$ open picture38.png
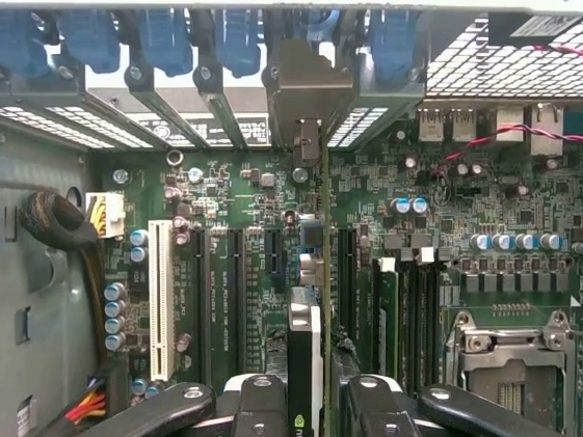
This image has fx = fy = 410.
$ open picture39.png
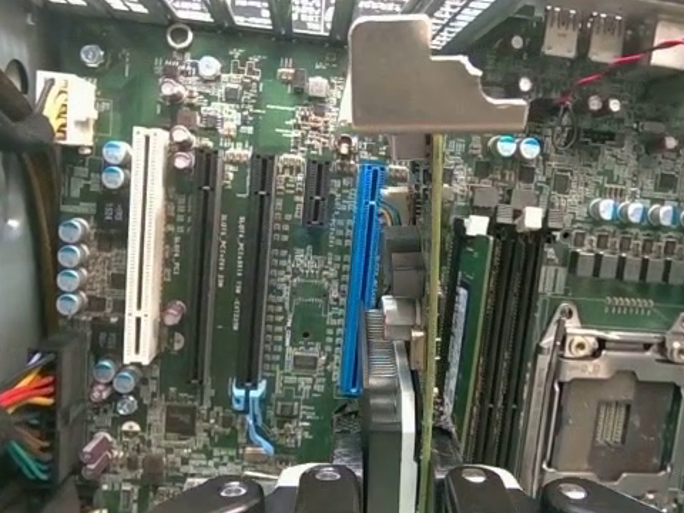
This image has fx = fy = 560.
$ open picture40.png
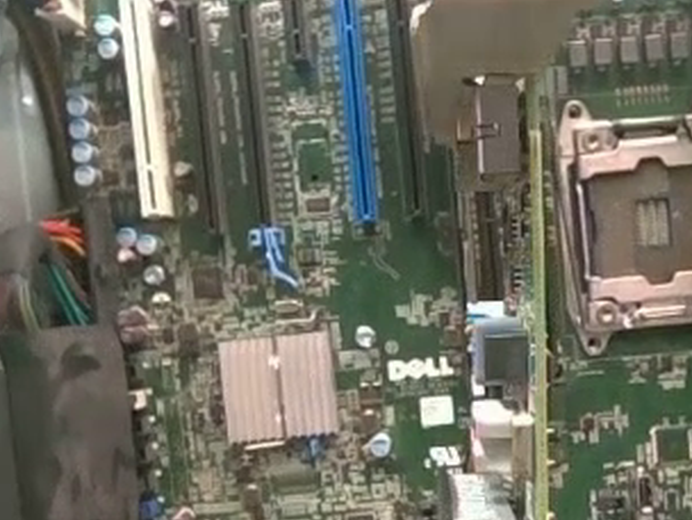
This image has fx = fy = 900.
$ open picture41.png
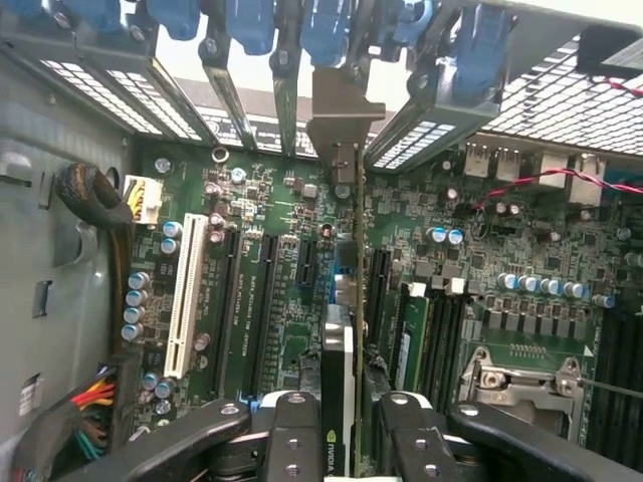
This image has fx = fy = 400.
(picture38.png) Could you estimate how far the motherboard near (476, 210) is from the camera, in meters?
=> 0.23 m
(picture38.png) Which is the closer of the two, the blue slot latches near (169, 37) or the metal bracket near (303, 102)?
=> The blue slot latches
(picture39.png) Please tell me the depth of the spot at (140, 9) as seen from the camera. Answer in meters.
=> 0.19 m
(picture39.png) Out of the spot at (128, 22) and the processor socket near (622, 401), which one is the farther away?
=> The processor socket near (622, 401)
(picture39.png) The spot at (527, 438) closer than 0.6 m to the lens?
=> Yep
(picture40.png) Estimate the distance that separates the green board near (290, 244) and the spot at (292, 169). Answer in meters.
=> 0.03 m
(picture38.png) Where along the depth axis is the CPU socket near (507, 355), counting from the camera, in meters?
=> 0.23 m
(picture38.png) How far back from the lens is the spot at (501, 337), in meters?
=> 0.23 m
